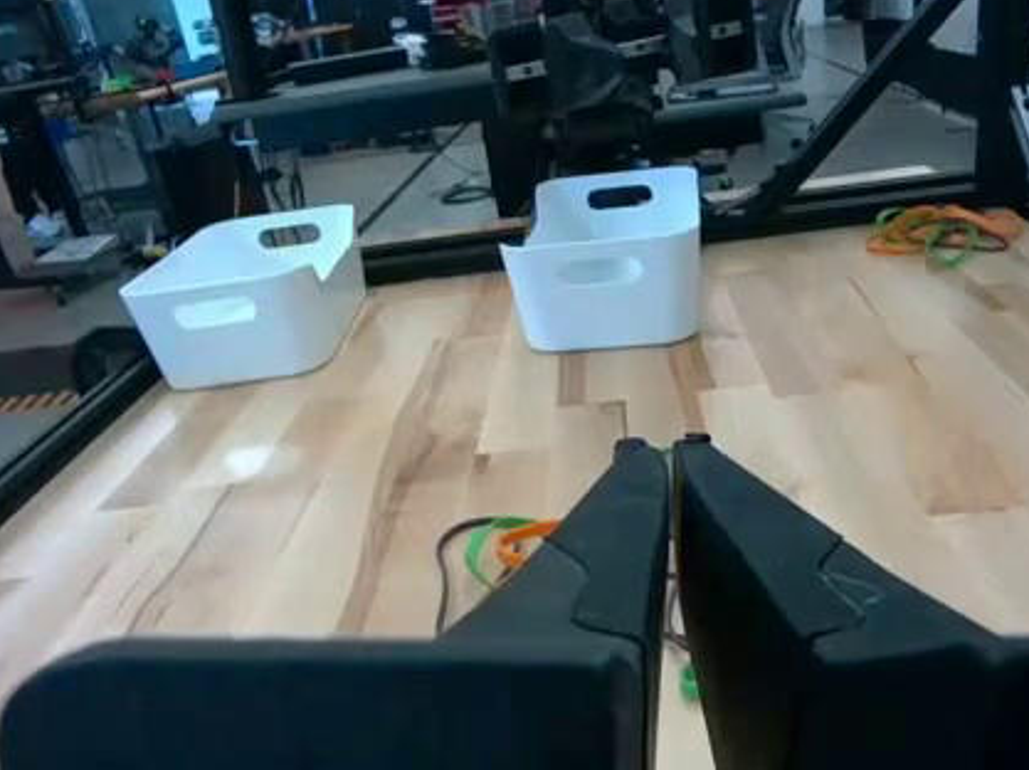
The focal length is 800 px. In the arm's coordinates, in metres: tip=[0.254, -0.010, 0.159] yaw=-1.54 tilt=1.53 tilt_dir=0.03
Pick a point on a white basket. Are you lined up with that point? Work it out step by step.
White basket: pixel (603, 267)
Going straight down, the gripper lands: below the image
Gap right in the image ≈ -0.018 m
Gap up in the image ≈ 0.417 m
Image right, in the arm's axes = (cos(yaw), sin(yaw)) = (cos(-1.54), sin(-1.54)) = (0.031, -1.000)
Image up, in the arm's axes = (-sin(yaw), cos(yaw)) = (1.000, 0.031)
Move = gap right · image right + gap up · image up = -0.018 · (0.031, -1.000) + 0.417 · (1.000, 0.031) = (0.416, 0.031) m
New position = tip + move = (0.254, -0.010) + (0.416, 0.031) = (0.670, 0.021) m
Distance to move = √(0.416² + 0.031²) = 0.417 m
Lined up (within 0.02 m)? 0.417 ≥ 0.02, so no
